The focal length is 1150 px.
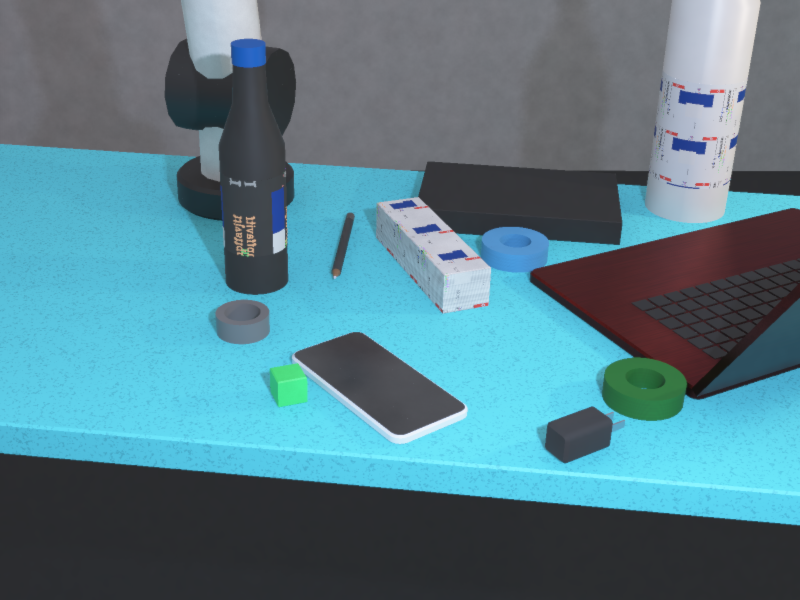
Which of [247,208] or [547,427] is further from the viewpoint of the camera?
[247,208]

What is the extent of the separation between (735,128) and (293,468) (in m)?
0.636

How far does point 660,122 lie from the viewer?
123.0cm

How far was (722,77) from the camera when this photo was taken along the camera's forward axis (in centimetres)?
117.4

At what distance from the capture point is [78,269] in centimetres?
111.6

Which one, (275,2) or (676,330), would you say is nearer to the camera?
(676,330)

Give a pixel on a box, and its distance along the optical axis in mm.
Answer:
(525,201), 1224 mm

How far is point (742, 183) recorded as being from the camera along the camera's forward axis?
3.888m

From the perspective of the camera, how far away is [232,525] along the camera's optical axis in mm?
2244

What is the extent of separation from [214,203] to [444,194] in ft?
0.805

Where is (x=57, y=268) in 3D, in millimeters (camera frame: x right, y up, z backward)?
(-333, 31, -1117)

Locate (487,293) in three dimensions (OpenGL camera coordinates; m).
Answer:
(0.081, 0.006, -1.062)

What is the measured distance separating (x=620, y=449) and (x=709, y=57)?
486 mm

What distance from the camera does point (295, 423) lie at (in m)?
0.892

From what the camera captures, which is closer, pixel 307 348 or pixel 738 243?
pixel 307 348

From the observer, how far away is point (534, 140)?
3894 millimetres

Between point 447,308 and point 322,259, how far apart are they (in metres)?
0.162

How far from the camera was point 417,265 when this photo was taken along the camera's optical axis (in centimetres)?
109.4
